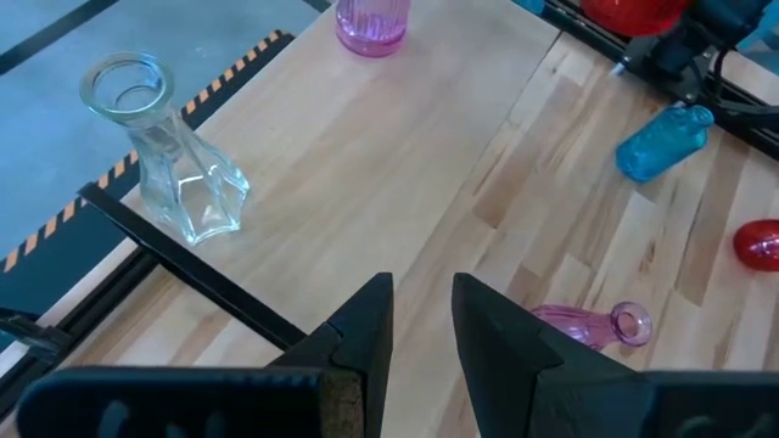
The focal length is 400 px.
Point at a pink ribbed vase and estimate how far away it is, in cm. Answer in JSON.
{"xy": [371, 18], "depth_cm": 32.6}
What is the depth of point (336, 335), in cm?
6.9
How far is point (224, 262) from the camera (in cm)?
27.0
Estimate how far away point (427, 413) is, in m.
0.393
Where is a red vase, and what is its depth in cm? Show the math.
Location: (756, 239)
Opposite edges: (755, 222), (755, 269)
Size in the image = 269 - 222 = 47 px
Physical size: about 6.2 cm
Distance = focal length * physical size / size in the image = 400 * 6.2 / 47 = 52.8 cm
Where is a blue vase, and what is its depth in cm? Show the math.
Location: (672, 138)
Opposite edges: (653, 121), (679, 162)
Size in the image = sqrt((679 - 653)^2 + (162 - 121)^2) = 49 px
Physical size: about 6.1 cm
Distance = focal length * physical size / size in the image = 400 * 6.1 / 49 = 49.8 cm
